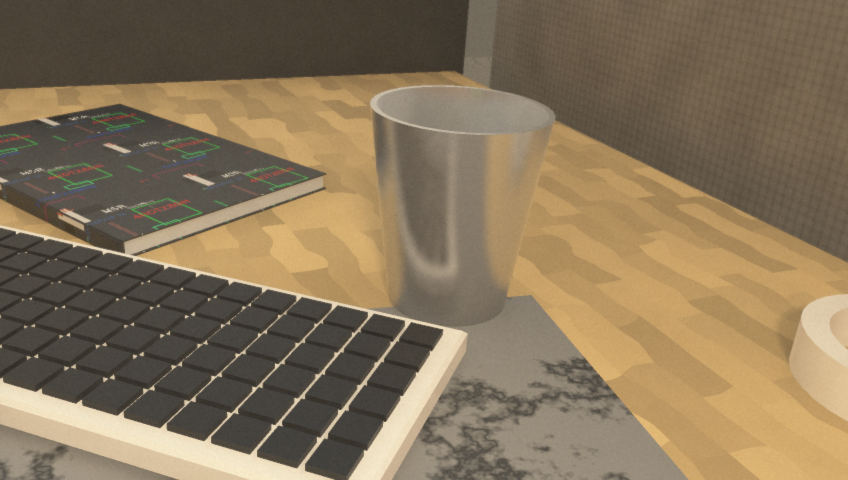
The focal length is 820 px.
(1) Range to the cup at (455, 195)? Use millimetres.
Solution: 378 mm
(2) Tell me the distance between the camera and the spot at (465, 237). Use millimetres.
Solution: 390 mm
(3) Give me the range from the camera to the spot at (178, 425). Use millimetres.
Solution: 304 mm
(4) Tell me how far into the scene the spot at (511, 298) sits, measured from the camera. Use millimetres.
Solution: 450 mm
(5) Tell me which of the spot at (94, 177) and the spot at (803, 329) is more distant from the lens.
Solution: The spot at (94, 177)
